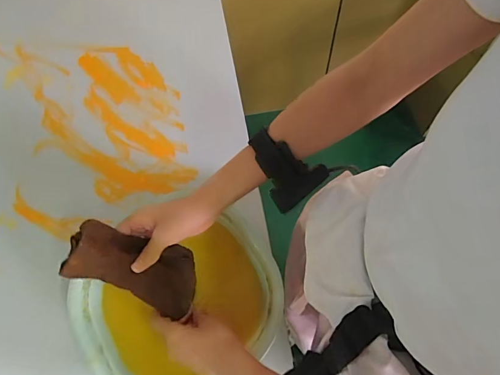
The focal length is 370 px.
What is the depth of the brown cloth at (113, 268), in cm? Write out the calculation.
Edge pixels: (69, 240), (195, 290)
Real size ≈ 15.3 cm
Size in pixels = sqrt((195 - 69)^2 + (290 - 240)^2) = 136 px
Distance = focal length * real size / size in pixels = 370 * 15.3 / 136 = 41.6 cm
